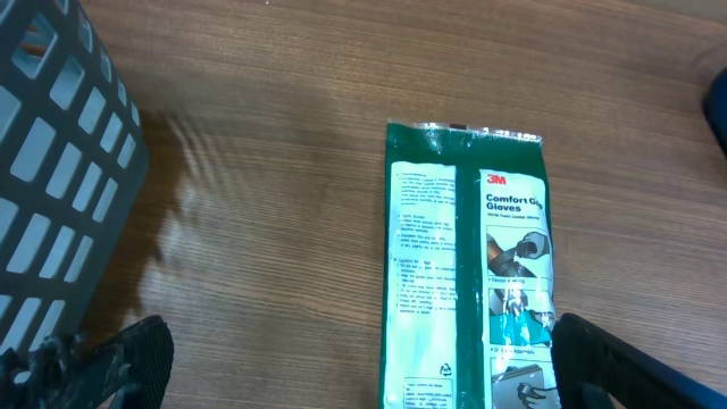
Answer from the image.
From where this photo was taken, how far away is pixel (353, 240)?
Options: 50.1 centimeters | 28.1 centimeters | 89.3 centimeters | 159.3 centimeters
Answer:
28.1 centimeters
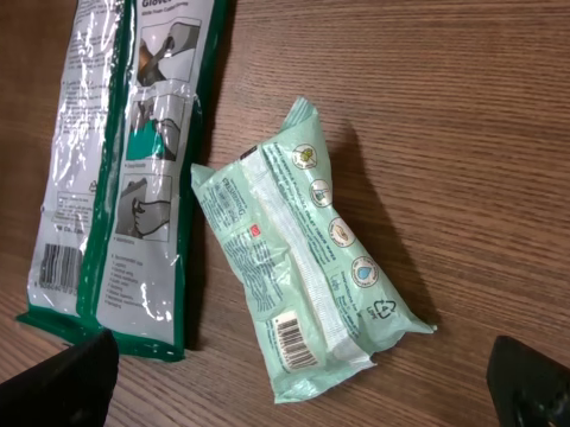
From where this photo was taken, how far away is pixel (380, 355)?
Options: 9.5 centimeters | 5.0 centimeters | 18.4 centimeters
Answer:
18.4 centimeters
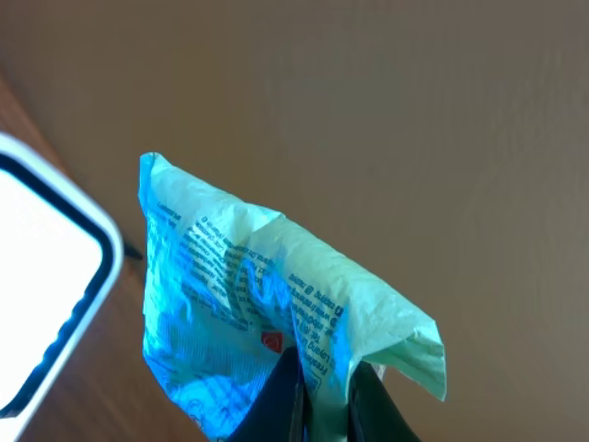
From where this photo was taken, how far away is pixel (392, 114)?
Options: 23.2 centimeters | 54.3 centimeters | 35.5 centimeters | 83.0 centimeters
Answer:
23.2 centimeters
